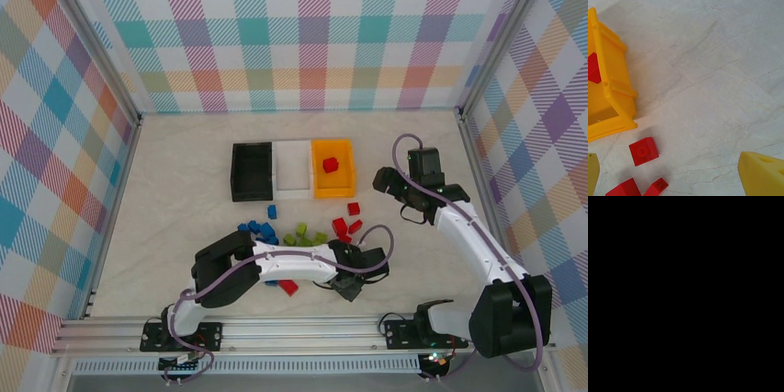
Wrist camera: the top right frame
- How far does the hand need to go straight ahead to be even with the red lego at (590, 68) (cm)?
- About 20.7 cm, forward only.
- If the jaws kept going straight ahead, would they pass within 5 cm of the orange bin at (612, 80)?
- No
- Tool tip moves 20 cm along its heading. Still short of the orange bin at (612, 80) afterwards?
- No
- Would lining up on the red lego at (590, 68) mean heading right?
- No
